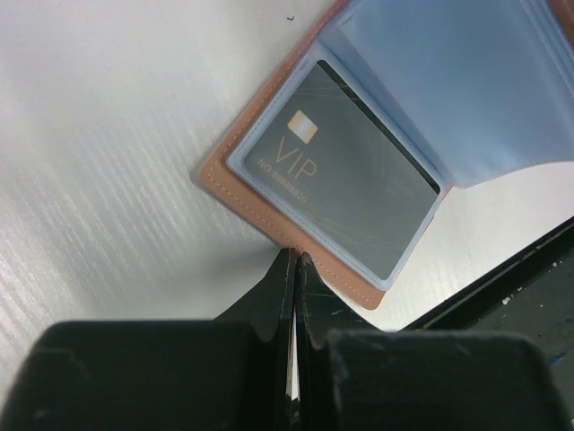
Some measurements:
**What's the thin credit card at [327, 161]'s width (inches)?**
2.2

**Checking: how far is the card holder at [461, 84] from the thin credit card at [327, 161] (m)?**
0.057

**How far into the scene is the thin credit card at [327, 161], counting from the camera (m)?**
0.144

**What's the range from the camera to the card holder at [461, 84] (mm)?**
130

